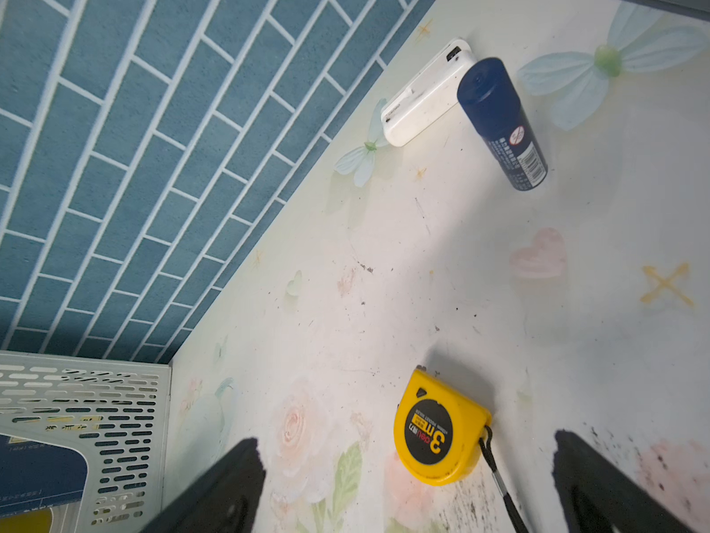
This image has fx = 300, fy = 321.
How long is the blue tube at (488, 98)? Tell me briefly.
Looks like 8.4 cm.
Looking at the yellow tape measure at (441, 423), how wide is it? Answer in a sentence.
I'd say 5.8 cm.
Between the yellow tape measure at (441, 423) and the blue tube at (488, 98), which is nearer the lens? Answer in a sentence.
The blue tube is in front.
